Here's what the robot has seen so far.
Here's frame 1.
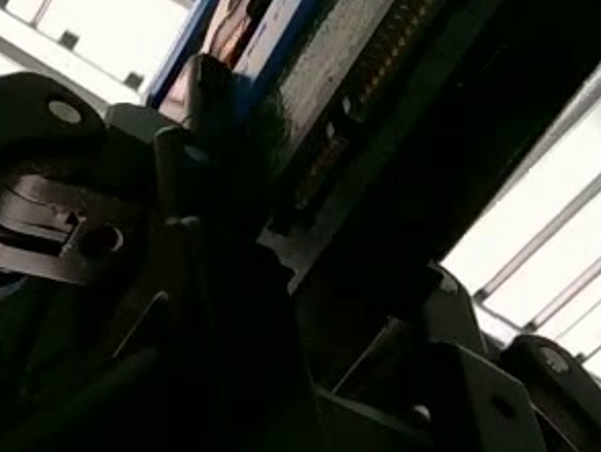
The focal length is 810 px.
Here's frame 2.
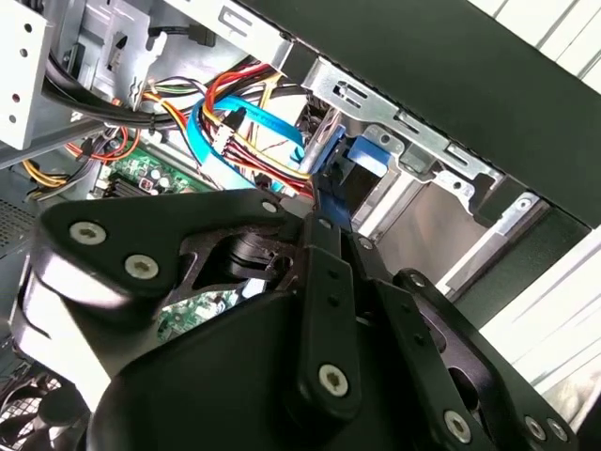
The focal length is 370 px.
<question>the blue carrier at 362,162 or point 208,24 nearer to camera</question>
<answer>point 208,24</answer>
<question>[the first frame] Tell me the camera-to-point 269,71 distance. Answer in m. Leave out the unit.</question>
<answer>0.140</answer>
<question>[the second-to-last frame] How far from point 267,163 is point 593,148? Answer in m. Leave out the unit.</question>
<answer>0.363</answer>
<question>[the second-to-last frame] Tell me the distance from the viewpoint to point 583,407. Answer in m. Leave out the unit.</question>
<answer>0.123</answer>
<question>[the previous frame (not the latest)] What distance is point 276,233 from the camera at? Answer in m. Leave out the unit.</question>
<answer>0.123</answer>
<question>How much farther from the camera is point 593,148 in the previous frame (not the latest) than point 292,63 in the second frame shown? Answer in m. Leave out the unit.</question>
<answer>0.318</answer>
